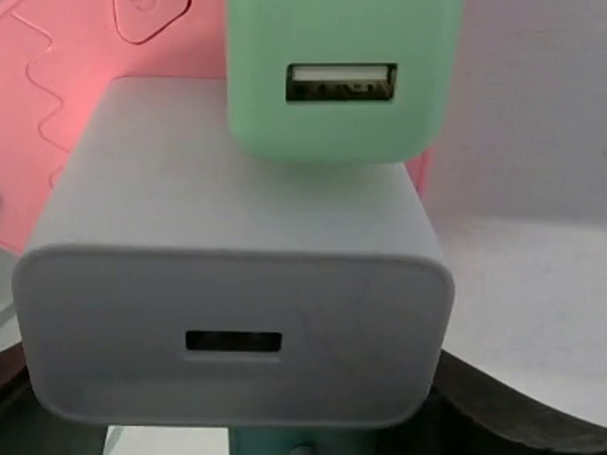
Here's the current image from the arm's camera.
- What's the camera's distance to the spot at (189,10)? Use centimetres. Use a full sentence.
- The spot at (189,10) lies at roughly 10.8 centimetres from the camera.
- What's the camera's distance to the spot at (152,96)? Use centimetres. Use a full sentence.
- The spot at (152,96) lies at roughly 10.8 centimetres from the camera.
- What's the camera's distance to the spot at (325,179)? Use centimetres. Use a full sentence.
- The spot at (325,179) lies at roughly 8.8 centimetres from the camera.
